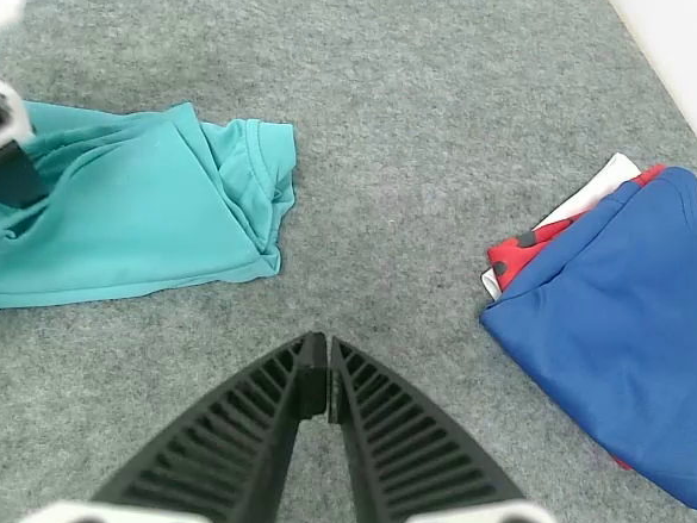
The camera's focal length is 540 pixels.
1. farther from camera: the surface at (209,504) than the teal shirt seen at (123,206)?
no
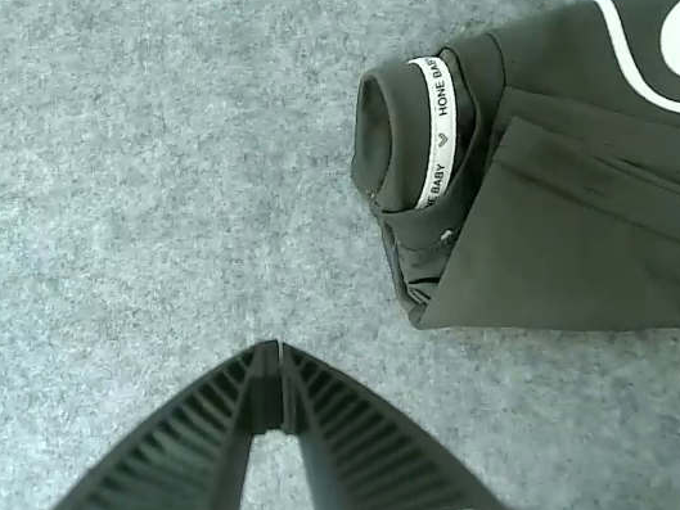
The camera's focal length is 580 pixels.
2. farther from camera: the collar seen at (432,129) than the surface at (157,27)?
no
